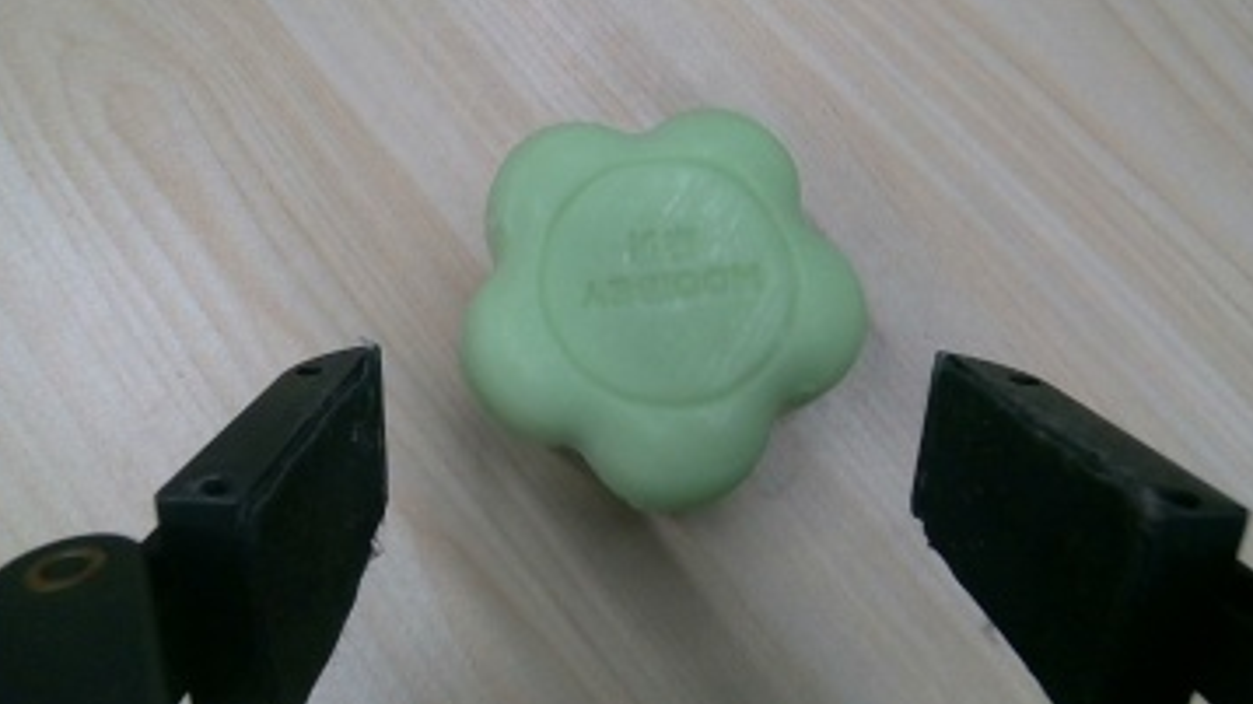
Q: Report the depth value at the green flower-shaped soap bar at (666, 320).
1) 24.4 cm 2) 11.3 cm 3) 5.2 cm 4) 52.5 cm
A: 2
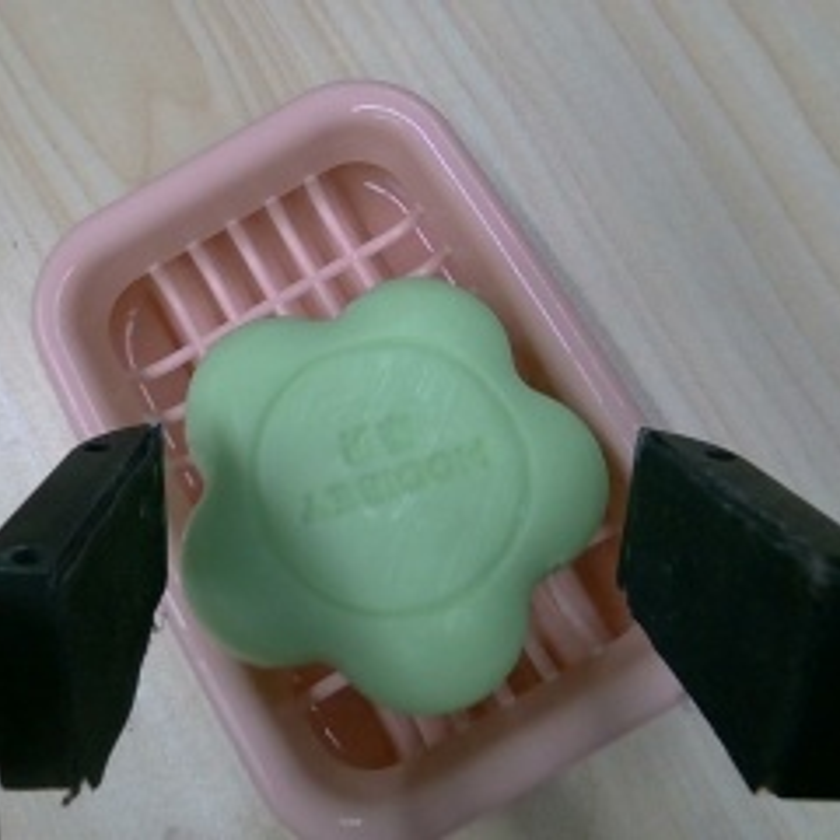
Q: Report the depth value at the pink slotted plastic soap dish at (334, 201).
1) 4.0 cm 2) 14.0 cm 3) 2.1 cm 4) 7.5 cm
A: 2
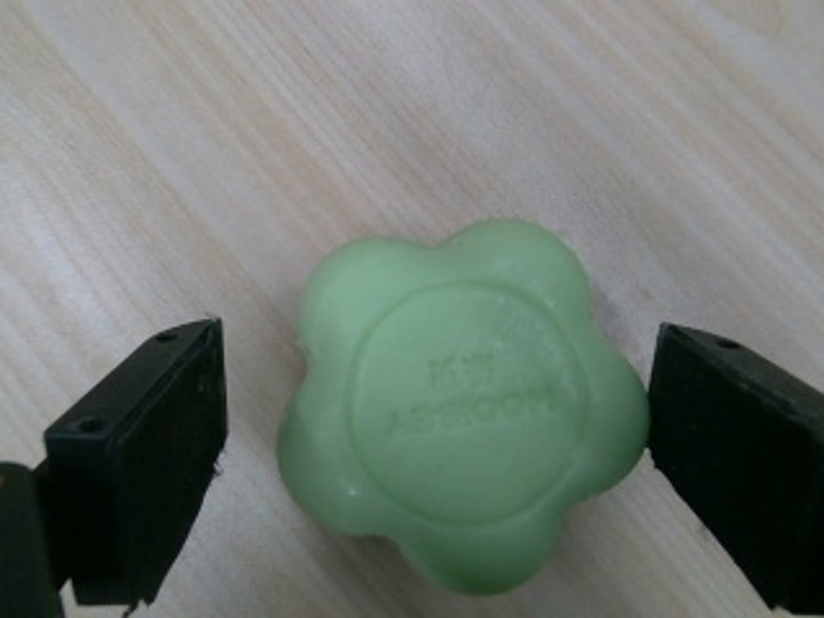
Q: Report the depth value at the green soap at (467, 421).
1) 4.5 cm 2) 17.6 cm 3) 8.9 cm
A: 3
